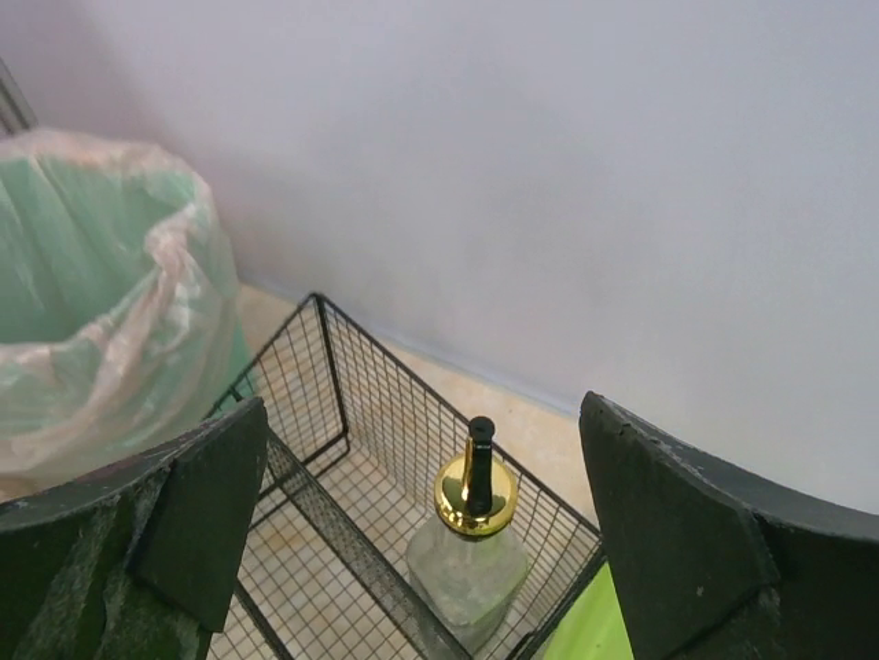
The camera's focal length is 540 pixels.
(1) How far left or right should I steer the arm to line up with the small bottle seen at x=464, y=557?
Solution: 1.6 cm to the right.
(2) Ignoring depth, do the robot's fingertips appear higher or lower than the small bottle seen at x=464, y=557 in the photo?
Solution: Higher.
